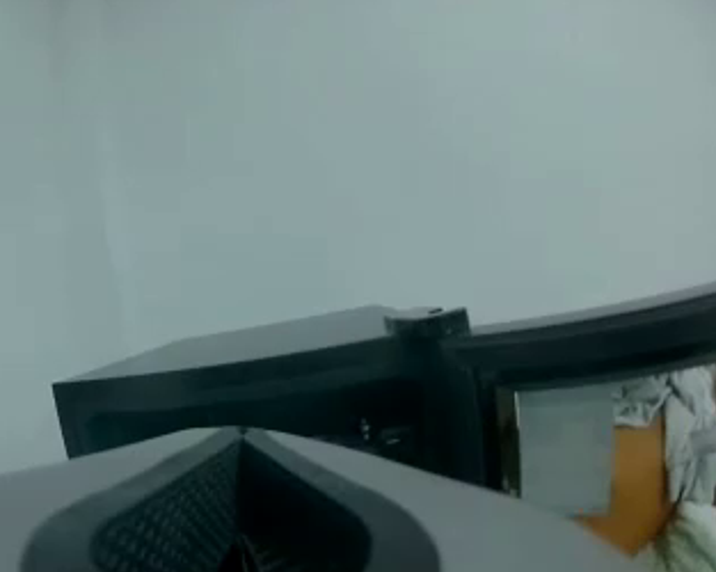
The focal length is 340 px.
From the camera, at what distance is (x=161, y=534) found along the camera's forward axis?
2.34 inches

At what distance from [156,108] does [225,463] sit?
34.99 inches

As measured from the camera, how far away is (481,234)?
0.758 m

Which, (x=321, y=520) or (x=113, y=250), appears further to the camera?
(x=113, y=250)

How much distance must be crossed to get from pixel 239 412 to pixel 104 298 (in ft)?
2.150

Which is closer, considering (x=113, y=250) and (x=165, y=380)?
(x=165, y=380)

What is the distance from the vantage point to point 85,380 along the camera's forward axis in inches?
9.33

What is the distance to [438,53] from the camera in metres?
0.746

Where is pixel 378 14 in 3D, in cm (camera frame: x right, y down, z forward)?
(8.8, -65.7, 73.3)

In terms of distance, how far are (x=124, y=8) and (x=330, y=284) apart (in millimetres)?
995

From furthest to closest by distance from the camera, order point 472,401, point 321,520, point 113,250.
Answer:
point 113,250 → point 472,401 → point 321,520

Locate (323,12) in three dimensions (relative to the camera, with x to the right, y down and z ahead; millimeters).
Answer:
(-46, -674, 721)

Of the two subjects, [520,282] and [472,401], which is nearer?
[472,401]

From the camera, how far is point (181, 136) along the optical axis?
0.692 m

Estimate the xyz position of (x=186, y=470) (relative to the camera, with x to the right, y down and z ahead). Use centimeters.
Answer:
(-3.9, 4.6, 7.2)

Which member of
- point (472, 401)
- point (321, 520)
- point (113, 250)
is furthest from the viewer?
point (113, 250)

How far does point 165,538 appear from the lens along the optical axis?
0.061 metres

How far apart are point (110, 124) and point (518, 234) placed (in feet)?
3.325

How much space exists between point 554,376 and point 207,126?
2.609 ft

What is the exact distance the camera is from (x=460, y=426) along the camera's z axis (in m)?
0.224

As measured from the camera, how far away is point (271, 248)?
71.7 centimetres

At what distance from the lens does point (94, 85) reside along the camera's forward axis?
0.654m

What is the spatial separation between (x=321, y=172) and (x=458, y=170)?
299 millimetres
